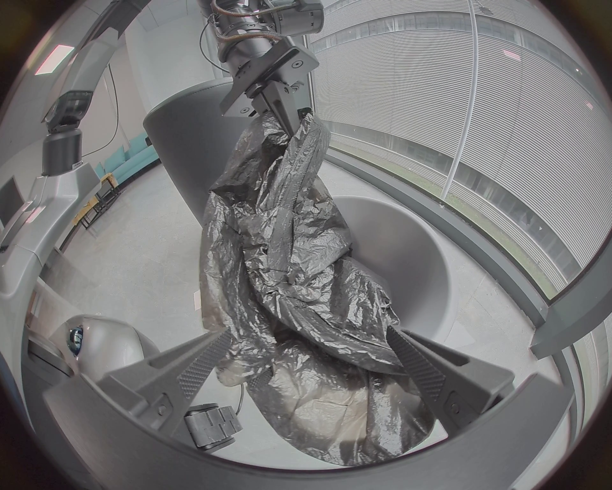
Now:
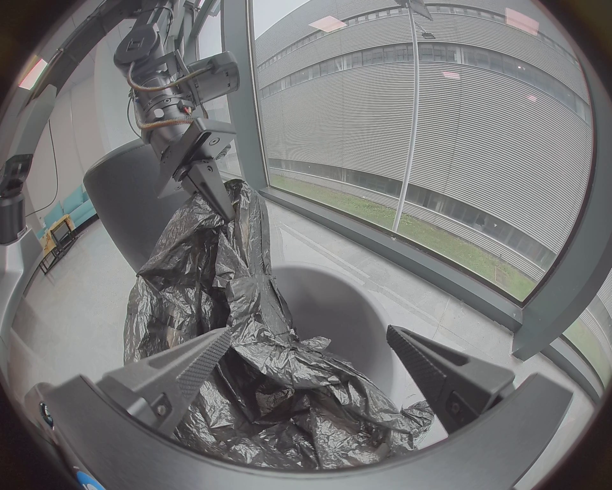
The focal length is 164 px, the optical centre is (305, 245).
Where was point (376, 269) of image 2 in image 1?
hidden
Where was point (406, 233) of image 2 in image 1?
[454, 205]
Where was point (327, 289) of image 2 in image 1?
[390, 222]
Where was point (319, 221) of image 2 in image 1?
[369, 180]
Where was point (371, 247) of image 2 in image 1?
[419, 211]
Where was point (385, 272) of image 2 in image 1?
hidden
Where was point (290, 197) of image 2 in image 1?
[340, 155]
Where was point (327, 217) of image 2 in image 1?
[377, 177]
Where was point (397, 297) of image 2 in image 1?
hidden
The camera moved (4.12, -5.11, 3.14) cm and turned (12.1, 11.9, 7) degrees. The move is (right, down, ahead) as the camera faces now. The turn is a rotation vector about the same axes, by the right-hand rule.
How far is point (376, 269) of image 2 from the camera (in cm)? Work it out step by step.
Same point in image 1: hidden, so can't triangulate
Estimated depth ≈ 49.0 cm
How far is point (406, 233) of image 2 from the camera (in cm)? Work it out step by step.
Same point in image 1: (454, 205)
Lens distortion: too large to triangulate
Estimated depth ≈ 51.7 cm
